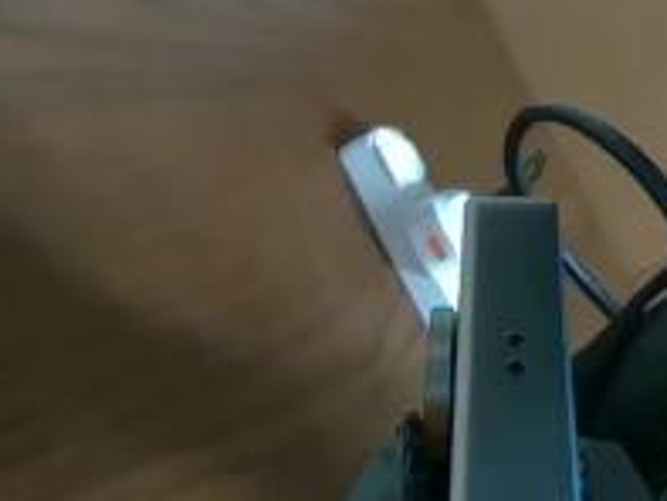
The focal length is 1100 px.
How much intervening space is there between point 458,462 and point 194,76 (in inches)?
22.51

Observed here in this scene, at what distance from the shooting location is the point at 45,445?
455mm

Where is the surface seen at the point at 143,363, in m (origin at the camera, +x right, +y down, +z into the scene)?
(-0.080, 0.048, 0.514)

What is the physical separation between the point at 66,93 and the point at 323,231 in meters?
0.192

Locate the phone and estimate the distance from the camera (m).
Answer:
(401, 208), 0.719 m

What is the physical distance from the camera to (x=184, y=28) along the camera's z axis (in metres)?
0.654

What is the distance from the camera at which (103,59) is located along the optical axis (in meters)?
0.582

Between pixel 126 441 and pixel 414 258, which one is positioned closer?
pixel 126 441

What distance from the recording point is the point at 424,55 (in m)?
0.934

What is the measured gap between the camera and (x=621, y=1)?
104.8 centimetres

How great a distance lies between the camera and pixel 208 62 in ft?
2.166

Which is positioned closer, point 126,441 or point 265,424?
point 126,441

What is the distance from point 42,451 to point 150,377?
71 millimetres

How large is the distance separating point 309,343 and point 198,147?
122 millimetres

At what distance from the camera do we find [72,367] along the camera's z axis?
48.1 cm

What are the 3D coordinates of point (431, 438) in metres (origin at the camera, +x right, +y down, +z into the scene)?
(0.009, 0.016, 0.096)

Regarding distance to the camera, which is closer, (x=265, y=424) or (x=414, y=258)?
(x=265, y=424)

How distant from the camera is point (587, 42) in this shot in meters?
1.073
